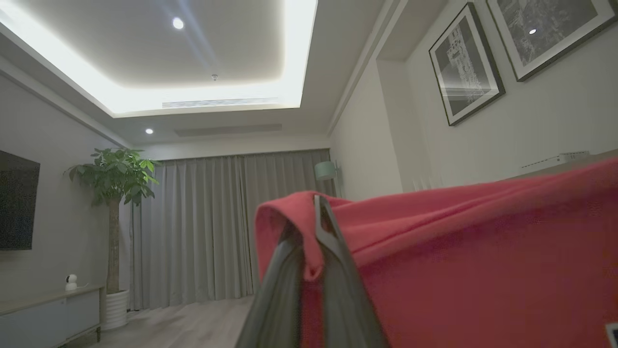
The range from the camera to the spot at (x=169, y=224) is 330 cm.
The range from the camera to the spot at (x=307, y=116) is 337 cm.
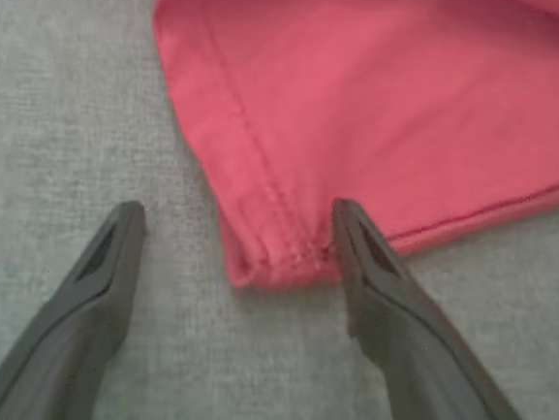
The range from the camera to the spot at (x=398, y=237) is 12 cm.
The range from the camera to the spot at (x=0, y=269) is 9 cm.
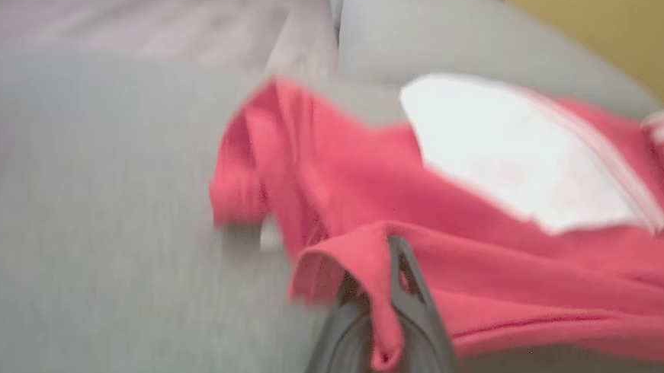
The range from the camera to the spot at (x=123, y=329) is 13 cm.
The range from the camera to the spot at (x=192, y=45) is 152 cm.
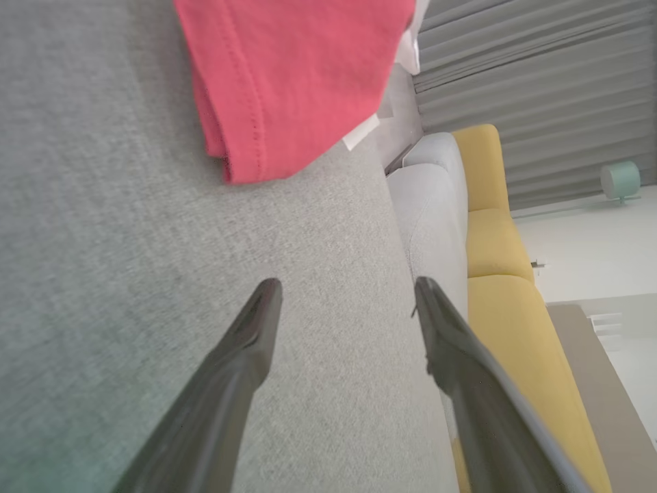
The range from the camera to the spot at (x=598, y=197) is 314 cm.
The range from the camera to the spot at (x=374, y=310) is 25 cm.
